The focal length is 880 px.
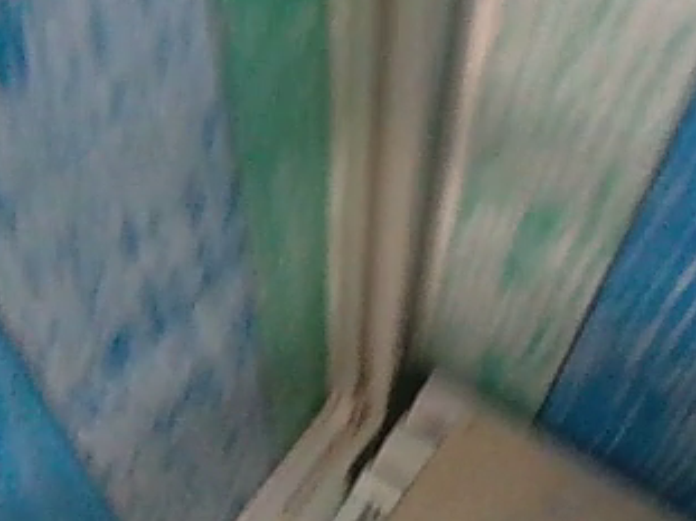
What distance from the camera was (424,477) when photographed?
0.394 meters

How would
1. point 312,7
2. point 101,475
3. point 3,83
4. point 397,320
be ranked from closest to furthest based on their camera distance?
point 3,83 → point 312,7 → point 101,475 → point 397,320

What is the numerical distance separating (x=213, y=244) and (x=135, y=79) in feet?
0.259

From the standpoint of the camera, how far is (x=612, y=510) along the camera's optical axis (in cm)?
38.4

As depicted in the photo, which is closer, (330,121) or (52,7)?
(52,7)

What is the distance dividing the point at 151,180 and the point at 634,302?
194 mm

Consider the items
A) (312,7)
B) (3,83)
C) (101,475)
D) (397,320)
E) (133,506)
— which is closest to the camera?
(3,83)

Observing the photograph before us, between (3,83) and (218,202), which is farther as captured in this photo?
(218,202)

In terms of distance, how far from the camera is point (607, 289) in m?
0.331

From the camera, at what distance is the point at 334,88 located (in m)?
0.281

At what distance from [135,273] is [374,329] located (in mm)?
178

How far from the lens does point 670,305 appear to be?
31.8 cm

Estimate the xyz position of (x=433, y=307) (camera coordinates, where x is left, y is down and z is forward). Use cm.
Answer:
(-4.0, 2.2, 40.3)

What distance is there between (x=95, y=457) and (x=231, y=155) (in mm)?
101

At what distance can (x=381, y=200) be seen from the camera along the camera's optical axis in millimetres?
323

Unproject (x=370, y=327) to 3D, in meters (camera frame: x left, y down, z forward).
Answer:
(-0.011, 0.031, 0.396)

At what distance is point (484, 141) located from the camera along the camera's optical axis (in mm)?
313

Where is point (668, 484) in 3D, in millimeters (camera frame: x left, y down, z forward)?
(-150, 105, 396)

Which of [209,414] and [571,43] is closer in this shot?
[571,43]

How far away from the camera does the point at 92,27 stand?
178 mm

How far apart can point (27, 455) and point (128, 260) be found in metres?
0.058

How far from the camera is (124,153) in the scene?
0.680 feet

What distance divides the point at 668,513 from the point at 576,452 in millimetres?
51
